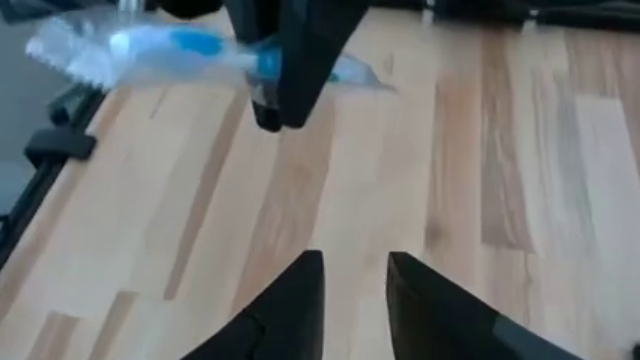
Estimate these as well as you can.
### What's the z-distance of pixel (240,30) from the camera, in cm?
Approximately 18.7 cm.

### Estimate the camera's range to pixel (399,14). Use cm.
Approximately 55.5 cm.

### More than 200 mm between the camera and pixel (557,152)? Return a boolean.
True

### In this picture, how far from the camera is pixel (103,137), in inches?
Approximately 17.7 in.

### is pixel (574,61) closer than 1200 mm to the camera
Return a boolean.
True

